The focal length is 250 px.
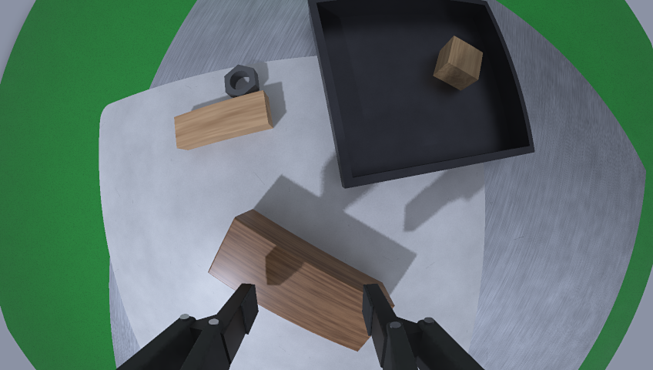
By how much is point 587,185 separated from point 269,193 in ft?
1.282

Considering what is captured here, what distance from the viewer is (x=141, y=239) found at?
193 millimetres

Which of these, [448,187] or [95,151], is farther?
[95,151]

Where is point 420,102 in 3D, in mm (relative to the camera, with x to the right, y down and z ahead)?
(78, -68, 186)

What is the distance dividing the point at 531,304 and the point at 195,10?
1.652ft

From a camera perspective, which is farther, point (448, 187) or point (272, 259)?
point (448, 187)

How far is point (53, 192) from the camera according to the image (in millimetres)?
883

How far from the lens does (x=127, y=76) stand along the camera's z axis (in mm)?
865

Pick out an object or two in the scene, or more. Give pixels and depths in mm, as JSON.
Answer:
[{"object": "block", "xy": [295, 279], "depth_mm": 151}, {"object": "tray", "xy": [407, 92], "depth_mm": 186}, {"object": "cube", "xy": [458, 63], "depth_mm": 156}, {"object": "nut", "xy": [238, 75], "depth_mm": 182}]

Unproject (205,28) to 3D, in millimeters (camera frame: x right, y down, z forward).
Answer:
(-118, -153, 187)

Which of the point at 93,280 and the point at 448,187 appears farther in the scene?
the point at 93,280

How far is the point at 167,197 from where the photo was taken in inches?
7.54

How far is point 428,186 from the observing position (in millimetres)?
192

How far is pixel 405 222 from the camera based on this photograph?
19.3 centimetres

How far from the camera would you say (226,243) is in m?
0.150

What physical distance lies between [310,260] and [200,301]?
0.432 ft

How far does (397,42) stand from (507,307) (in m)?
0.296

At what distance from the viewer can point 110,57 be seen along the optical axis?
0.859m
